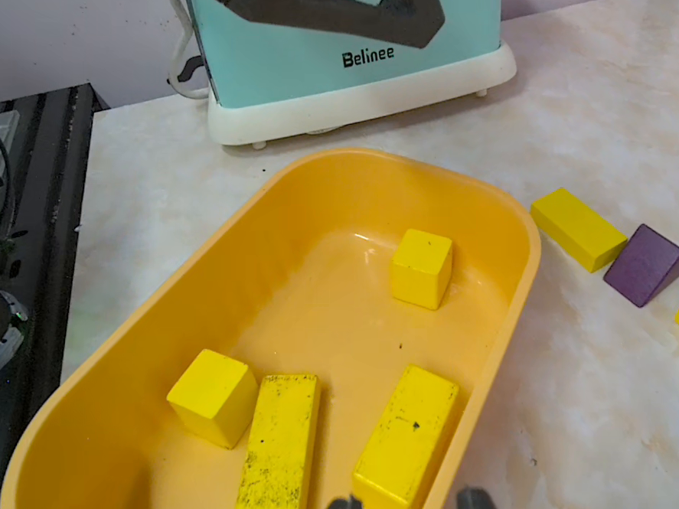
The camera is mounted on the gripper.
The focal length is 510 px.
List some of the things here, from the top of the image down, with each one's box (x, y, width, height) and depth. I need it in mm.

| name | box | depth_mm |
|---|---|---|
| yellow block | [530, 188, 98, 84] | 337 |
| yellow block | [390, 230, 62, 80] | 297 |
| yellow block | [167, 349, 91, 100] | 247 |

